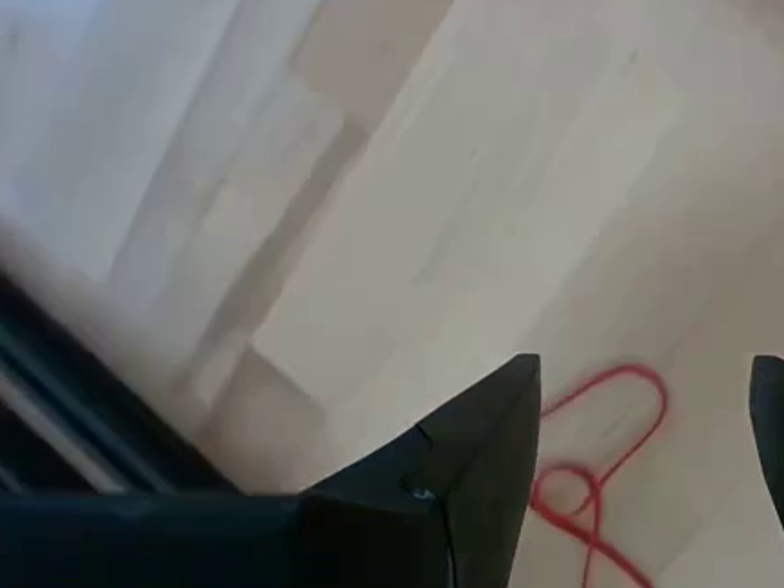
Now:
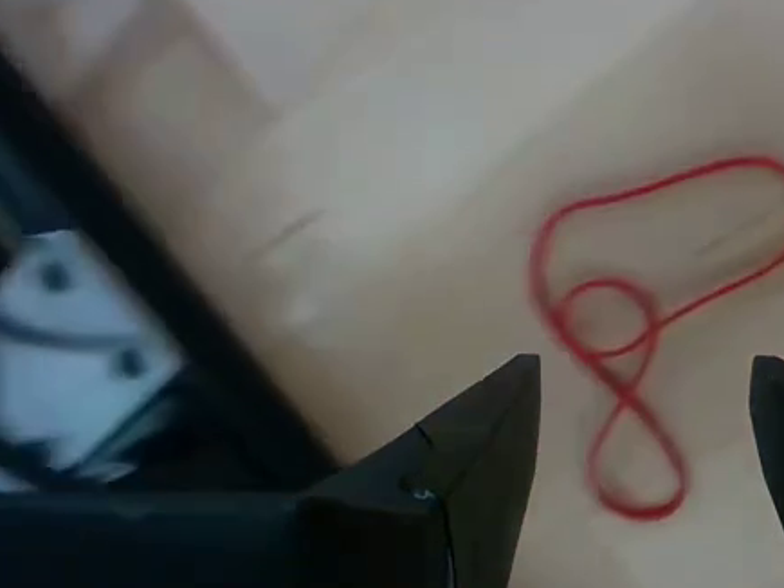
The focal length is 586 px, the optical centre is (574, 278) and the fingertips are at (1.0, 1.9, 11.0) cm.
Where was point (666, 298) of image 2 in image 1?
[597, 467]
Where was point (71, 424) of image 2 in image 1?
out of view
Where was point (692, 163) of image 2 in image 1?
[595, 373]
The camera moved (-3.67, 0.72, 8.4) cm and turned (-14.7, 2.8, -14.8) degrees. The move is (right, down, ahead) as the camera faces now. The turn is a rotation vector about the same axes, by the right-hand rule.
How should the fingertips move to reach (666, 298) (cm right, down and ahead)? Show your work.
Same point in image 1: (597, 467)
Lens distortion: small
Without the rotation = (597, 467) rotated by (14.7, -2.8, 14.8) degrees = (540, 308)
Parallax in x = 540 - 666 = -126 px
Pixels from centre = 540 - 574 = -34 px
Depth = (focal length * move right - pixels from centre * move ahead) / parallax = (586 * (-3.67) - (-34) * 8.4) / (-126) = (-2150.62 - (-285.6)) / (-126) = -1865.02 / (-126) = 14.8 cm
Right of the camera = (x - centre x) * depth / focal length = (666 - 574) * 14.8 / 586 = 2.3 cm
Down from the camera = (y - centre y) * depth / focal length = (298 - 278) * 14.8 / 586 = 0.5 cm
Offset = (right, down, depth) - fingertips = (2.3, 0.5, 14.8) - (1.0, 1.9, 11.0) = (1.3, -1.4, 3.8) cm
Between the fingers? no
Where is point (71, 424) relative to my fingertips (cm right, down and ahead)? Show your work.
Same point in image 1: out of view, so can't triangulate
Estimated depth: about 17.0 cm
Right of the camera: about -14.8 cm
Down from the camera: about 4.3 cm
Offset = (right, down, depth) - fingertips = (-14.8, 4.3, 17.0) - (1.0, 1.9, 11.0) = (-15.8, 2.4, 6.0) cm
Between the fingers? no
